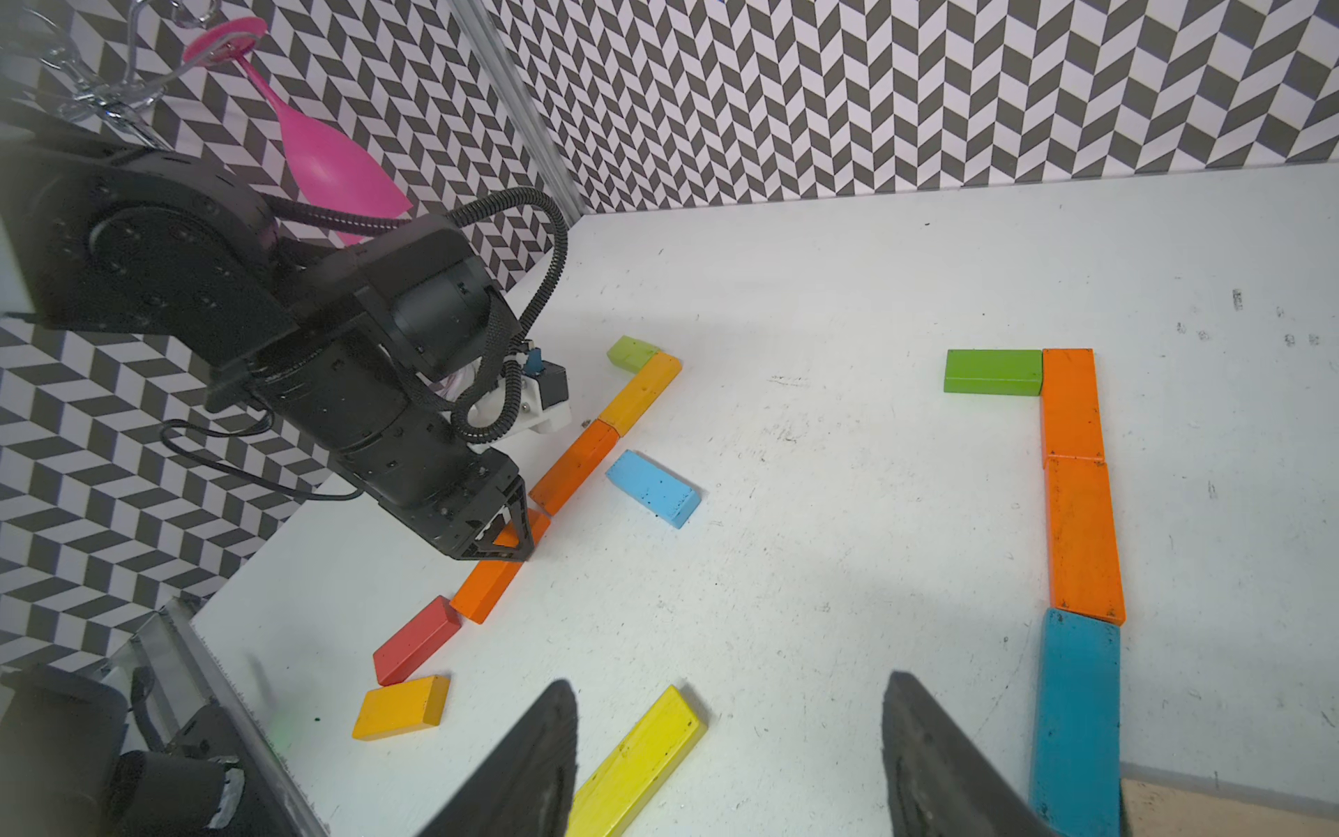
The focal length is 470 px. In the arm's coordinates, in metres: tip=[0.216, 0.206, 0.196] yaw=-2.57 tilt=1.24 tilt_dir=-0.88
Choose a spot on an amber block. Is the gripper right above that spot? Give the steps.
Amber block: pixel (643, 392)
Going straight down, the gripper lands at: (830, 821)
Error right in the picture ~ -0.114 m
Error up in the picture ~ 0.299 m
Picture right, in the arm's axes = (cos(yaw), sin(yaw)) = (cos(-2.57), sin(-2.57)) = (-0.841, -0.541)
Picture up, in the arm's axes = (-sin(yaw), cos(yaw)) = (0.541, -0.841)
Move = error right * picture right + error up * picture up = -0.114 * (-0.841, -0.541) + 0.299 * (0.541, -0.841) = (0.258, -0.190) m
Target = tip + move = (0.216, 0.206) + (0.258, -0.190) = (0.474, 0.016) m
Length of the move = sqrt(0.258**2 + (-0.190)**2) = 0.320 m
Lined up (within 0.02 m)? 0.320 >= 0.02, so no
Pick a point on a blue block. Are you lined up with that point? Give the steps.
Blue block: pixel (1075, 716)
Going straight down, the gripper lands at: (830, 821)
Error right in the picture ~ 0.114 m
Error up in the picture ~ 0.030 m
Picture right, in the arm's axes = (cos(yaw), sin(yaw)) = (cos(-2.57), sin(-2.57)) = (-0.841, -0.541)
Picture up, in the arm's axes = (-sin(yaw), cos(yaw)) = (0.541, -0.841)
Move = error right * picture right + error up * picture up = 0.114 * (-0.841, -0.541) + 0.030 * (0.541, -0.841) = (-0.080, -0.087) m
Target = tip + move = (0.216, 0.206) + (-0.080, -0.087) = (0.136, 0.119) m
Length of the move = sqrt((-0.080)**2 + (-0.087)**2) = 0.118 m
Lined up (within 0.02 m)? 0.118 >= 0.02, so no
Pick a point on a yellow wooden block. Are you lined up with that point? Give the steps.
Yellow wooden block: pixel (636, 755)
Going straight down, the gripper lands at: (830, 821)
Error right in the picture ~ -0.096 m
Error up in the picture ~ 0.028 m
Picture right, in the arm's axes = (cos(yaw), sin(yaw)) = (cos(-2.57), sin(-2.57)) = (-0.841, -0.541)
Picture up, in the arm's axes = (-sin(yaw), cos(yaw)) = (0.541, -0.841)
Move = error right * picture right + error up * picture up = -0.096 * (-0.841, -0.541) + 0.028 * (0.541, -0.841) = (0.096, 0.028) m
Target = tip + move = (0.216, 0.206) + (0.096, 0.028) = (0.312, 0.234) m
Length of the move = sqrt(0.096**2 + 0.028**2) = 0.100 m
Lined up (within 0.02 m)? 0.100 >= 0.02, so no
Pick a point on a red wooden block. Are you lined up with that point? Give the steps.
Red wooden block: pixel (416, 639)
Going straight down, the gripper lands at: (830, 821)
Error right in the picture ~ -0.281 m
Error up in the picture ~ 0.103 m
Picture right, in the arm's axes = (cos(yaw), sin(yaw)) = (cos(-2.57), sin(-2.57)) = (-0.841, -0.541)
Picture up, in the arm's axes = (-sin(yaw), cos(yaw)) = (0.541, -0.841)
Move = error right * picture right + error up * picture up = -0.281 * (-0.841, -0.541) + 0.103 * (0.541, -0.841) = (0.292, 0.065) m
Target = tip + move = (0.216, 0.206) + (0.292, 0.065) = (0.508, 0.271) m
Length of the move = sqrt(0.292**2 + 0.065**2) = 0.299 m
Lined up (within 0.02 m)? 0.299 >= 0.02, so no
